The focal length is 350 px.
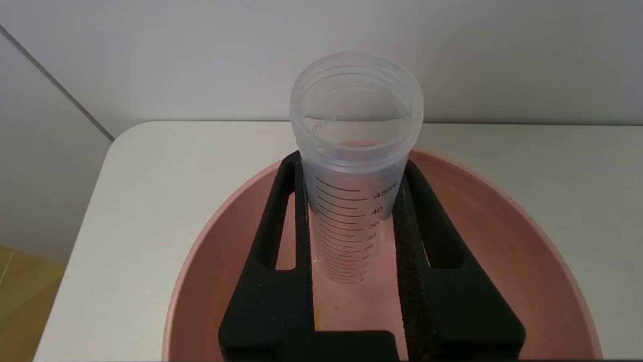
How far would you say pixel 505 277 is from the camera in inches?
5.96

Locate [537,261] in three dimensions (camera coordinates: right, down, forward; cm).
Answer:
(8.5, 3.2, 13.7)

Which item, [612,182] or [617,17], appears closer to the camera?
[617,17]

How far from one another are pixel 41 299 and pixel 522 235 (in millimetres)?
1205

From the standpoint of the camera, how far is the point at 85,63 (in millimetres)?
199

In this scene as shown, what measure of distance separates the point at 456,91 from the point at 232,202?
6.24 inches

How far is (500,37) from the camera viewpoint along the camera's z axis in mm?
181

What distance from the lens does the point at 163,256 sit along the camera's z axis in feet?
0.69

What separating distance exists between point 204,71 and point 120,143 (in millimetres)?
92

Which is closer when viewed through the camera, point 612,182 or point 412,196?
point 412,196

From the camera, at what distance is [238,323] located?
0.225 ft

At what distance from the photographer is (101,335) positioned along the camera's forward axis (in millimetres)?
192

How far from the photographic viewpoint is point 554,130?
0.798 ft

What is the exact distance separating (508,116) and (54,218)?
1.787 feet

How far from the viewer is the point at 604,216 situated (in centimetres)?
21.6

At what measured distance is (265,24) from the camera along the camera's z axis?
0.17 metres

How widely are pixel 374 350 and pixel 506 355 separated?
25 mm

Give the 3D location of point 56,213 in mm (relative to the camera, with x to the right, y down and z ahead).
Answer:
(-340, 42, 443)

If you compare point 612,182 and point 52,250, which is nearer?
point 612,182

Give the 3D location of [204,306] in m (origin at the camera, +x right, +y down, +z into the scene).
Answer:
(-0.047, 0.050, 0.140)

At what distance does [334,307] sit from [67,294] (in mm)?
156

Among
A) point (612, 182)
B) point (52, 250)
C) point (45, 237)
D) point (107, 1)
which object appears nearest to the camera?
point (107, 1)

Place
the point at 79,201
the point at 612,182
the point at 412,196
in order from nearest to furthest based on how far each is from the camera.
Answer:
the point at 412,196
the point at 612,182
the point at 79,201
